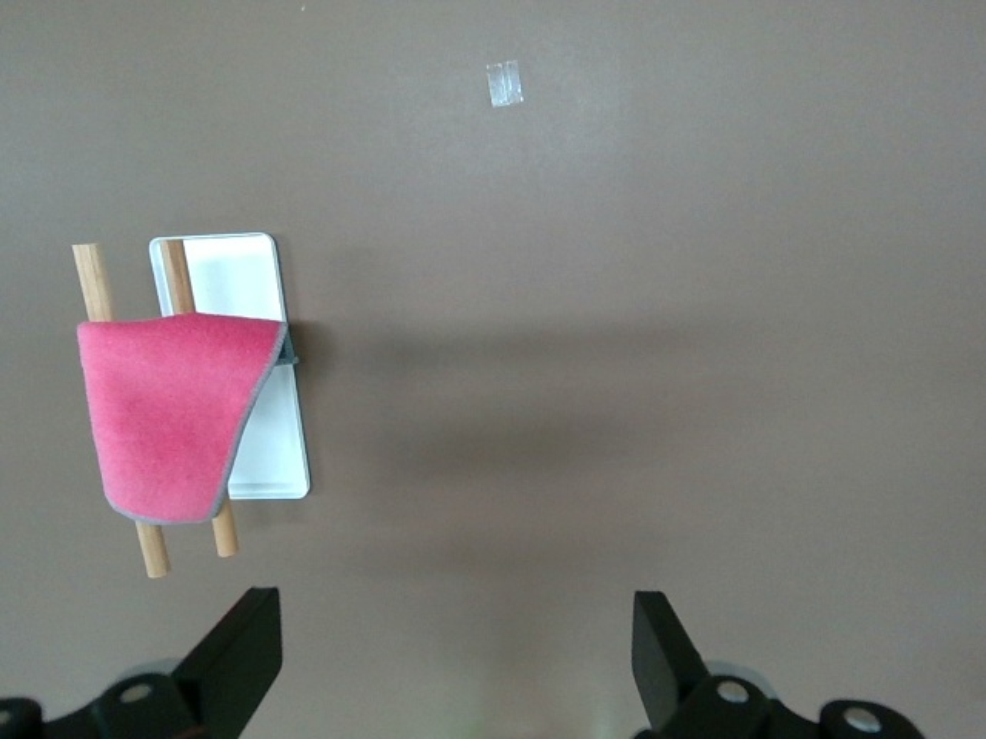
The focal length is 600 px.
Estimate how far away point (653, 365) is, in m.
0.512
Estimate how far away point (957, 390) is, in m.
0.503
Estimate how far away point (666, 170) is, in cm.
47.0
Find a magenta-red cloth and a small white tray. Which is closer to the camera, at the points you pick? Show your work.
Magenta-red cloth: at (173, 384), depth: about 41.2 cm
Small white tray: at (234, 270), depth: about 51.0 cm
Depths: 41.2 < 51.0
Closer to the camera: magenta-red cloth
